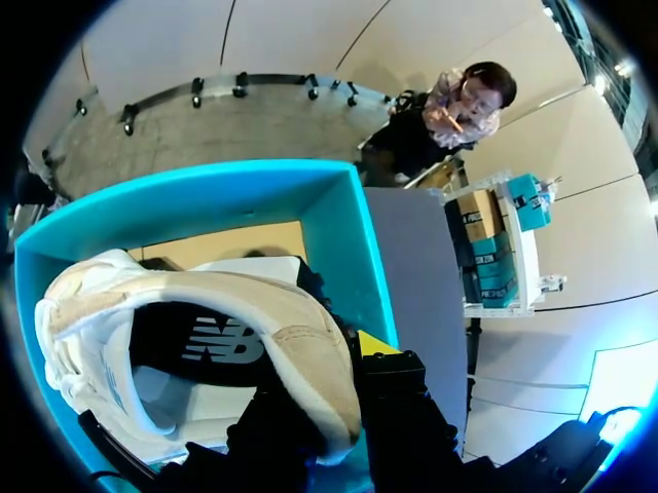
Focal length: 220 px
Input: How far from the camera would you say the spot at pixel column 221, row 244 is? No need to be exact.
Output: 22 cm
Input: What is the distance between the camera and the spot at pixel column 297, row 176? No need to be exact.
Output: 15 cm
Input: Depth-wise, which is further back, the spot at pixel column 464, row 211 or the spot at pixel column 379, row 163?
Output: the spot at pixel column 379, row 163
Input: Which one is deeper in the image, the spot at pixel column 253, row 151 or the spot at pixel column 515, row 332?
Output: the spot at pixel column 515, row 332
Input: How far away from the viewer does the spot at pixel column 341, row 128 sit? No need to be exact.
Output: 133 cm
